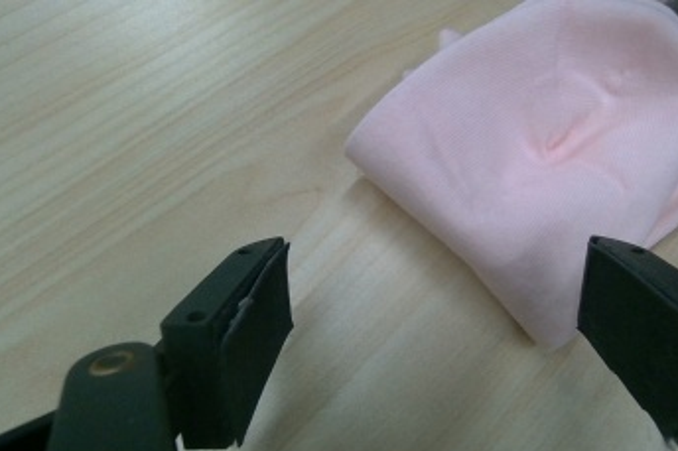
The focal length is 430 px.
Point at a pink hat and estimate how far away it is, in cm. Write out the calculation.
Pixel: (535, 144)
Edges: (462, 38), (663, 235)
Apparent size = √((663 - 462)² + (235 - 38)²) = 281 px
Real size ≈ 8.6 cm
Distance from the camera = focal length × real size / apparent size = 430 × 8.6 / 281 = 13.2 cm
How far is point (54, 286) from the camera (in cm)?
12.0
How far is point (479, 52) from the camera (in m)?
0.121
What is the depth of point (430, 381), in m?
0.118
